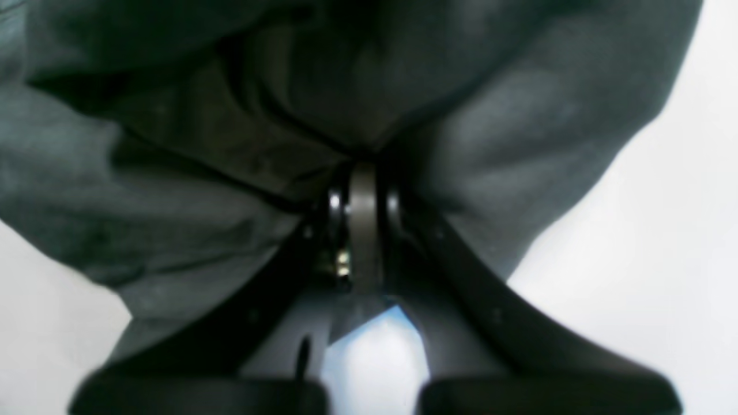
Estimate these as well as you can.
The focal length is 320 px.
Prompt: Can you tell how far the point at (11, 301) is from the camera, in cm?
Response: 10.1 centimeters

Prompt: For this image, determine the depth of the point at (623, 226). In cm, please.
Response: 13.8 centimeters

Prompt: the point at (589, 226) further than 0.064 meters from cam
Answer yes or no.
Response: yes

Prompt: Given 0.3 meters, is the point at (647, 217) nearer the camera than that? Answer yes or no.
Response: yes

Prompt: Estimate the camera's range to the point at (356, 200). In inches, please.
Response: 3.7 inches

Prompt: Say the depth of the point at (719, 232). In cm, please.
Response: 14.7 centimeters

